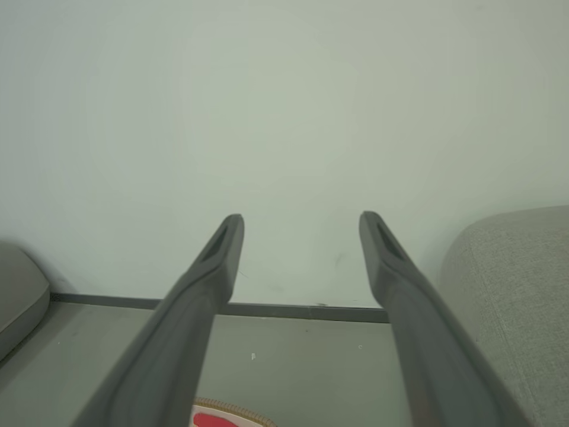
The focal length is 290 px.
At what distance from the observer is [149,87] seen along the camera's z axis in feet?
1.69

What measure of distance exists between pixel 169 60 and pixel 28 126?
43.8cm

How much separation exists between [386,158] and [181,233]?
0.49 meters

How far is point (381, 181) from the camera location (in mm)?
477

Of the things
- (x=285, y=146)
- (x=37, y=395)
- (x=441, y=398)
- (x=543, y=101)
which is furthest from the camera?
(x=37, y=395)

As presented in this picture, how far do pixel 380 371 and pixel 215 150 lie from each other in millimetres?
540

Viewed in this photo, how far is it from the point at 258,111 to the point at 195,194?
9.37 inches

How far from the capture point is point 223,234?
9.9cm

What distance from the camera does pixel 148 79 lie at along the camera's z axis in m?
0.51

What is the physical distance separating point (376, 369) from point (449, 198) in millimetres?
370

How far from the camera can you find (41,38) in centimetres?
52.3

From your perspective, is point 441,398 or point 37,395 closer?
point 441,398

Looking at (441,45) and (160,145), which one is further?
(160,145)

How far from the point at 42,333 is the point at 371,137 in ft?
3.85

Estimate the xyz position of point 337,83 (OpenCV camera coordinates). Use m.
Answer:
(0.077, -0.186, 0.417)

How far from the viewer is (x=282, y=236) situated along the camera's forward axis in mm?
610

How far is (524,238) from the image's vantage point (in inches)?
12.87

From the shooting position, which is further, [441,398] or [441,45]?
[441,45]

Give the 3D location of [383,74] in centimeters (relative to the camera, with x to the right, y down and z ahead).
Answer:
(13.5, -18.9, 39.2)

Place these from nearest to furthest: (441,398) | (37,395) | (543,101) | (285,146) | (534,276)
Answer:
(441,398) < (534,276) < (543,101) < (285,146) < (37,395)

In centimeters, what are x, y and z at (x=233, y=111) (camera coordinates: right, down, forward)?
(-8.3, -17.2, 49.0)

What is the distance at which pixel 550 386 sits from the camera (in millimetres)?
208

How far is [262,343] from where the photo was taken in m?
0.71
